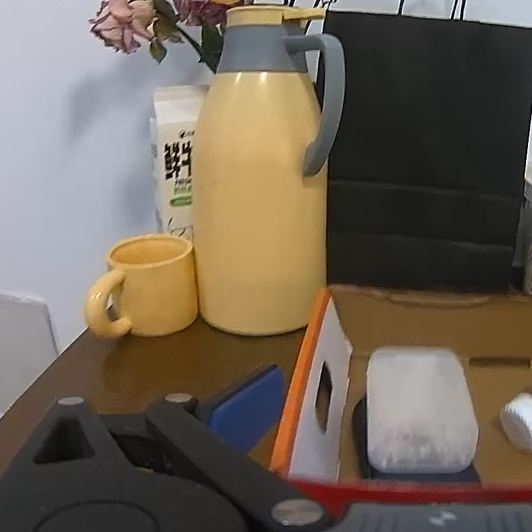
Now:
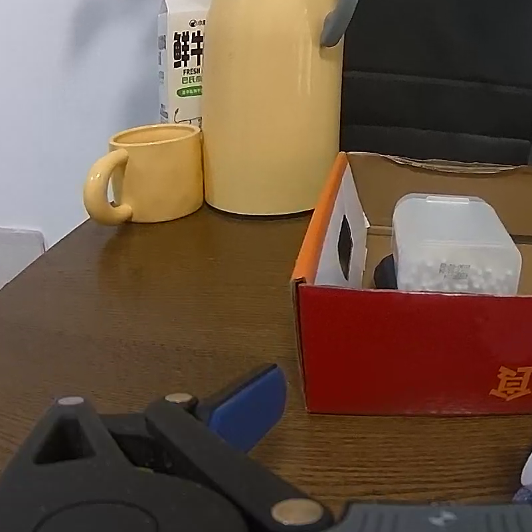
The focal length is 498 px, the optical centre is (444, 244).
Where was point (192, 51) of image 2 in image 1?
[182, 162]
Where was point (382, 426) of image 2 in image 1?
out of view
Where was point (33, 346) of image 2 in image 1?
hidden
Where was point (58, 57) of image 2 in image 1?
[57, 138]
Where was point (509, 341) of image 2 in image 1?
hidden
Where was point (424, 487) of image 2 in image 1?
out of view
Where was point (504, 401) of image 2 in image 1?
out of view
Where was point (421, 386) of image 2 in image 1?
out of view
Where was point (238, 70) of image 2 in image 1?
[224, 198]
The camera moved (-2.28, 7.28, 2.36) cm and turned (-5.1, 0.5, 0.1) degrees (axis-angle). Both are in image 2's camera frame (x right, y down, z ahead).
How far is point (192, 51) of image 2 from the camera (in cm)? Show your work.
In image 1: (182, 162)
Lens distortion: too large to triangulate
Estimated depth: about 44.9 cm
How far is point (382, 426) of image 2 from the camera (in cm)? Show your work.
In image 1: out of view, so can't triangulate
Estimated depth: about 22.0 cm
